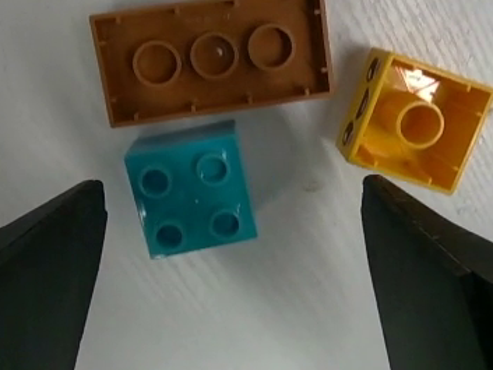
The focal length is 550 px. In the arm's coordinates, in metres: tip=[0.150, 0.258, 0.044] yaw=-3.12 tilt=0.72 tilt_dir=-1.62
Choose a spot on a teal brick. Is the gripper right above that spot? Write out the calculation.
Teal brick: at (186, 173)
Where the gripper would land: (233, 186)
Gap right in the picture ~ -0.012 m
Gap up in the picture ~ 0.004 m
Picture right, in the arm's axes = (cos(yaw), sin(yaw)) = (cos(-3.12), sin(-3.12)) = (-1.000, -0.022)
Picture up, in the arm's axes = (-sin(yaw), cos(yaw)) = (0.022, -1.000)
Move = gap right * picture right + gap up * picture up = -0.012 * (-1.000, -0.022) + 0.004 * (0.022, -1.000) = (0.012, -0.004) m
Goal = tip + move = (0.150, 0.258) + (0.012, -0.004) = (0.162, 0.254) m
Length of the move = sqrt(0.012**2 + (-0.004)**2) = 0.013 m
Lined up (within 0.02 m)? 0.013 < 0.02, so yes
